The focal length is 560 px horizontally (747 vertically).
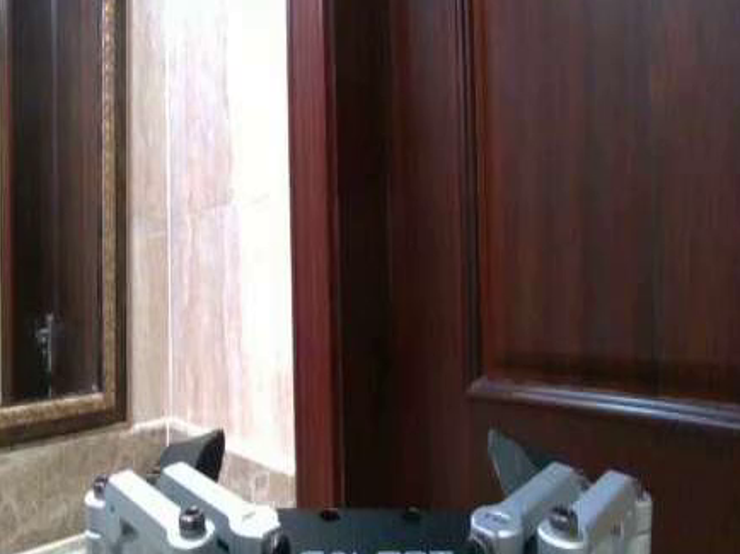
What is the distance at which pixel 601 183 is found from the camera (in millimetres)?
568

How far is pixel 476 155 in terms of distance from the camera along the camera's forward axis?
65.9 centimetres

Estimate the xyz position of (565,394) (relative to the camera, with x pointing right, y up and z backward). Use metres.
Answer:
(0.199, -0.091, -0.589)

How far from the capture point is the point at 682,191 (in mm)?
520

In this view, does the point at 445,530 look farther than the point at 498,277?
No

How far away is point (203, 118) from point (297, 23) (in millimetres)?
271

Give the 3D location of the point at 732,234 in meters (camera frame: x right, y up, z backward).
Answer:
(0.307, 0.028, -0.495)

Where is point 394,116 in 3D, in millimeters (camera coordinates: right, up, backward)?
(29, 161, -739)

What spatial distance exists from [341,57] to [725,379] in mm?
479

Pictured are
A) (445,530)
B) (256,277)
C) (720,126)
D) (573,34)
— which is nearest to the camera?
(445,530)

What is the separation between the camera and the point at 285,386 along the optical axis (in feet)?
2.436

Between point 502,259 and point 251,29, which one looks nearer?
point 502,259

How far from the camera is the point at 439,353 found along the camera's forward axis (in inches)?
27.19

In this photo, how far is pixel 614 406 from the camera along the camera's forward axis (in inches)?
21.84

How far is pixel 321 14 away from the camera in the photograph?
0.676 meters

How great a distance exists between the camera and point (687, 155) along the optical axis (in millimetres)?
517

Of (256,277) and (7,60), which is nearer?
(256,277)

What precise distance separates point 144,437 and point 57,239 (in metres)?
0.583

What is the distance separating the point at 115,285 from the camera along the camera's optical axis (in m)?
0.866

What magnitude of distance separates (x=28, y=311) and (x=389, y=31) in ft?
3.845

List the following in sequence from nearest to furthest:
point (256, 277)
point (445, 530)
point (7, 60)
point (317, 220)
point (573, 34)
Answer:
point (445, 530) → point (573, 34) → point (317, 220) → point (256, 277) → point (7, 60)

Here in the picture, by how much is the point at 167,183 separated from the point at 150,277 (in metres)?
0.129

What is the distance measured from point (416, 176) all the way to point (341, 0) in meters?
0.192
